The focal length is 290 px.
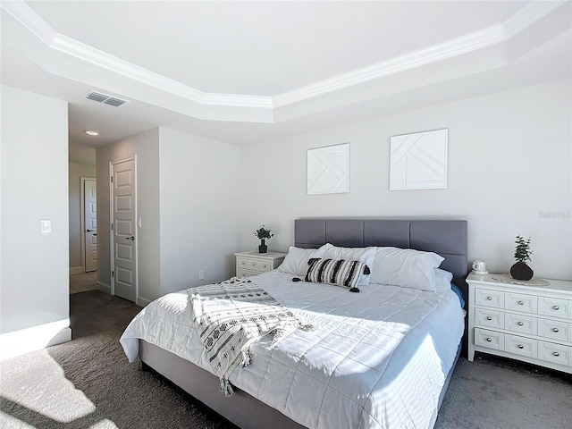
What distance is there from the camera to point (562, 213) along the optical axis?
2498 millimetres

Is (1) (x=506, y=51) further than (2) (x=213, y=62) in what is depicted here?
No

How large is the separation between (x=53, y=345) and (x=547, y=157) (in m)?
4.87

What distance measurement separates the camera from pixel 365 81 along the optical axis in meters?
2.87

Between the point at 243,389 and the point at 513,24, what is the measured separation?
9.75 ft

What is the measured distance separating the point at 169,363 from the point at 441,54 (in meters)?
3.22

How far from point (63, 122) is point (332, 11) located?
8.97 ft

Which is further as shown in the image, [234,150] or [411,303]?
[234,150]

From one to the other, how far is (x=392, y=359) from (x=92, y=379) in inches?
88.7

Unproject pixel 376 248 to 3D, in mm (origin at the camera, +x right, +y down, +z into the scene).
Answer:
(935, 345, 3031)

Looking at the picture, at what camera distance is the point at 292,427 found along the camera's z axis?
1.39m

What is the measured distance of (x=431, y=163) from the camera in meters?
3.10

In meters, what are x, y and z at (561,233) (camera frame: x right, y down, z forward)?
(2.35, 0.16, 2.50)

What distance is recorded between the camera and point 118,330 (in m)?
3.25

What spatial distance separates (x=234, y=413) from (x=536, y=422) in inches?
72.4

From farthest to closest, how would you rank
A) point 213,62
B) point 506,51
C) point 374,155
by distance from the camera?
point 374,155 → point 213,62 → point 506,51

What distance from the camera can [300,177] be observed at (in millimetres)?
4152

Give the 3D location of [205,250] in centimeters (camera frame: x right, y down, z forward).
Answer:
(-119, 53, 433)

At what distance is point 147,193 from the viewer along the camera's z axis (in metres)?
3.95

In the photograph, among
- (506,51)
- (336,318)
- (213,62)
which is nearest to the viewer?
(336,318)

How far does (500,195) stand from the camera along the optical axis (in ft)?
9.04

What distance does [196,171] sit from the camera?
4.21m

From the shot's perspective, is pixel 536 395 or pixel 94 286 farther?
pixel 94 286
